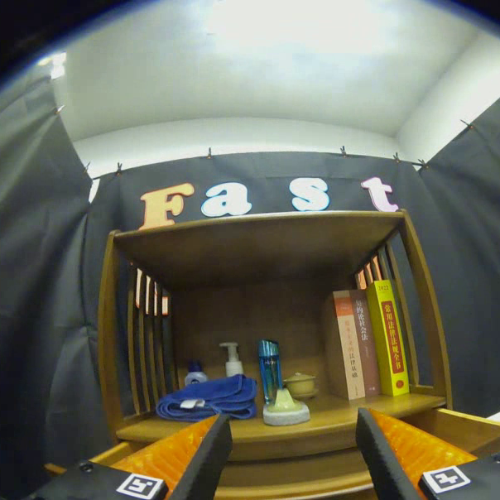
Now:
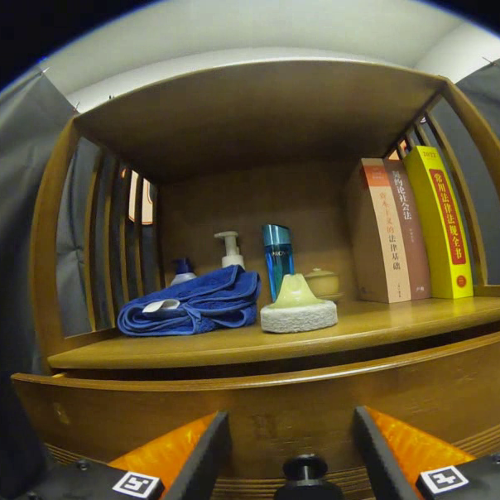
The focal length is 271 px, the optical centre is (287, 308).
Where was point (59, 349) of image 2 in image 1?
[120, 426]
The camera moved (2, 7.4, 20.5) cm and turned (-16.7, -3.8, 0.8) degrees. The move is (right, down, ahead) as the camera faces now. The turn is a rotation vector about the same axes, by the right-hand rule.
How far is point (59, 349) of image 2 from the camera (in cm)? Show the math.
Same point in image 1: (120, 426)
Lens distortion: too large to triangulate
Depth ≈ 25.5 cm
